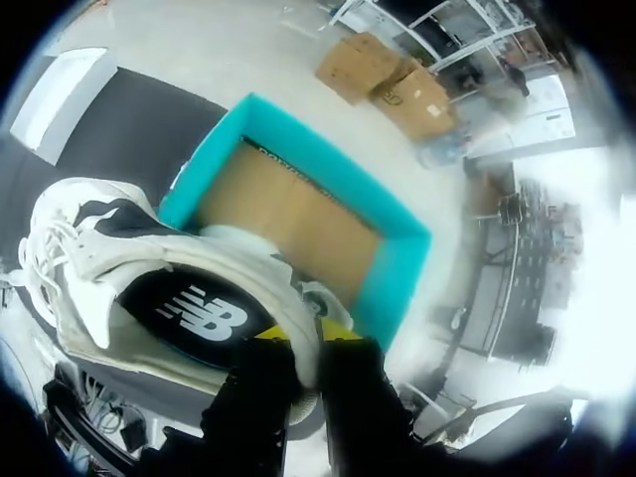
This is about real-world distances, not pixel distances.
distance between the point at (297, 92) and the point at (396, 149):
0.9 m
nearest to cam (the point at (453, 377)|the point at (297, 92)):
the point at (297, 92)
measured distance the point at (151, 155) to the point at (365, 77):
1.4 m
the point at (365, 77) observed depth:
1.1 m
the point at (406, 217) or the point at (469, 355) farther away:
the point at (469, 355)
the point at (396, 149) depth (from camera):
1.6 m
